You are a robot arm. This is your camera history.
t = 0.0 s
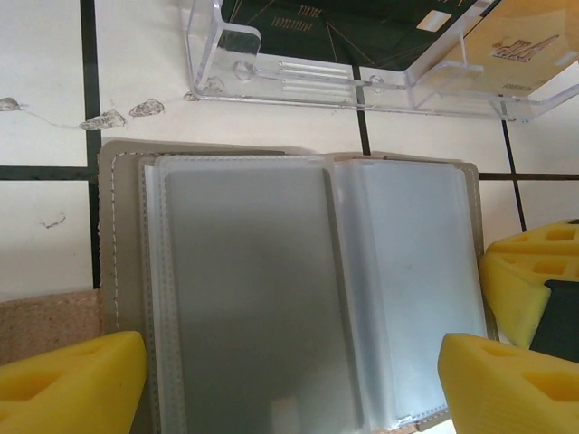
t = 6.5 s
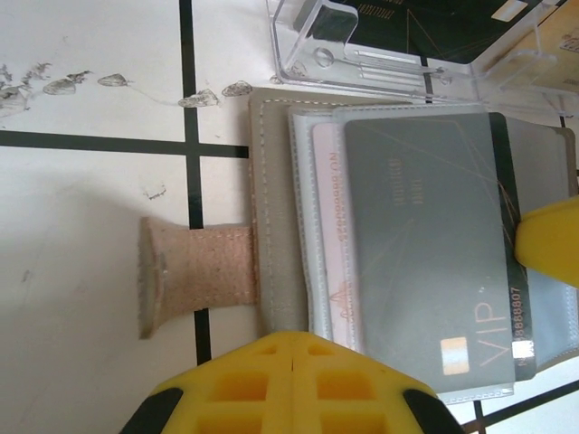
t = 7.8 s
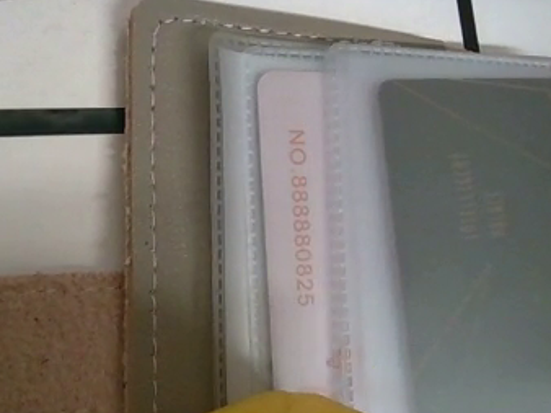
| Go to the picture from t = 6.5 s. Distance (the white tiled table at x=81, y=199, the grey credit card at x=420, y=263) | 9.6 cm. |
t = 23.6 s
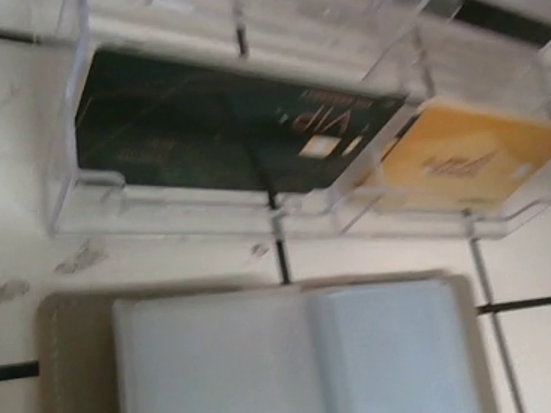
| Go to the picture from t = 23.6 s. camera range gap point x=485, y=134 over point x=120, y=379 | 5.2 cm. |
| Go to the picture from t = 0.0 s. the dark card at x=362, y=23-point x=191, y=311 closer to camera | Point x=191, y=311. |
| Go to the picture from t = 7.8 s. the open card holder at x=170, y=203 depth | 9.4 cm. |
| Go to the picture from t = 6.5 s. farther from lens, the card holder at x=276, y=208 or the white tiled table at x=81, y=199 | The card holder. |
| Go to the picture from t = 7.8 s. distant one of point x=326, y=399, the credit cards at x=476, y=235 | The credit cards at x=476, y=235. |
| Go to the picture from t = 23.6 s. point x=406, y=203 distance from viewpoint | 23.6 cm. |
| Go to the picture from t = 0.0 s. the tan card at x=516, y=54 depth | 16.2 cm. |
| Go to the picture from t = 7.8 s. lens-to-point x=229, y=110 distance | 9.7 cm. |
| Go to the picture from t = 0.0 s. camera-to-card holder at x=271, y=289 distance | 11.1 cm. |
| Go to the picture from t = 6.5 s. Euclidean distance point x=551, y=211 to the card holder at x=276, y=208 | 8.1 cm. |
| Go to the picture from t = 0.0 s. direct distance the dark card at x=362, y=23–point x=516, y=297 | 11.8 cm. |
